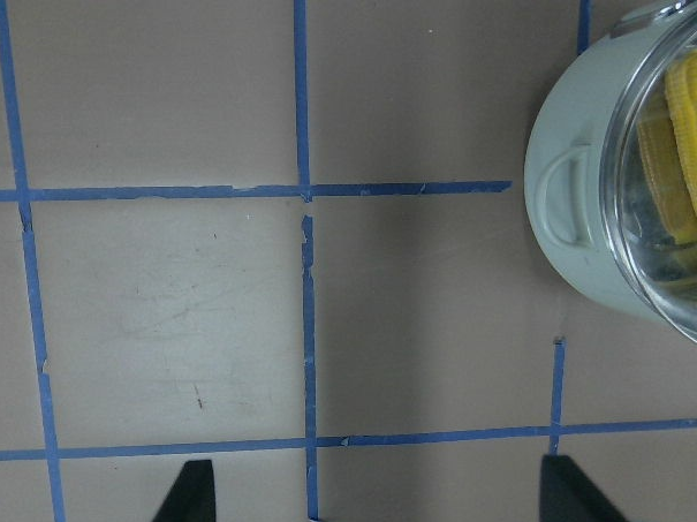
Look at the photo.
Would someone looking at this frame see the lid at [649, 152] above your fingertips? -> yes
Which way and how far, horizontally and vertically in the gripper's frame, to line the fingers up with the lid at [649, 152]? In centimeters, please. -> 25.4 cm right, 13.2 cm up
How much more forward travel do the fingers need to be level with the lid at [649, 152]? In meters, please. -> 0.300 m
